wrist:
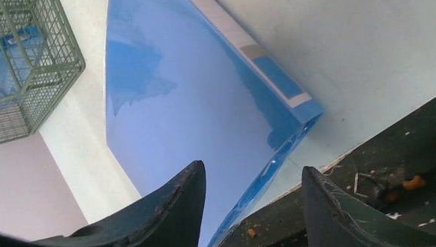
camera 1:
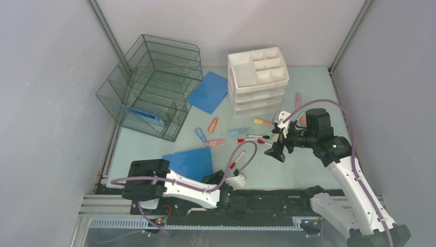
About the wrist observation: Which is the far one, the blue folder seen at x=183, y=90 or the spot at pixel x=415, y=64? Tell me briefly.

The blue folder seen at x=183, y=90, by depth.

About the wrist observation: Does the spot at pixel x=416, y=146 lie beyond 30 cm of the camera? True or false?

false

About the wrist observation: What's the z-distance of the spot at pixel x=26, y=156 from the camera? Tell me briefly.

About 62.0 cm from the camera.

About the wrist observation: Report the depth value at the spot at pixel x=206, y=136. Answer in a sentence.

Its depth is about 19.9 cm.

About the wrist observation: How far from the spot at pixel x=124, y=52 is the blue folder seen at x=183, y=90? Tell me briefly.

roughly 6.6 cm

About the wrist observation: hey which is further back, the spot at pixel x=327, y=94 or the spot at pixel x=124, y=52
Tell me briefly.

Looks like the spot at pixel x=124, y=52.

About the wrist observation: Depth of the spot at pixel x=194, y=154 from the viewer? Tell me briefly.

Roughly 21.6 cm.

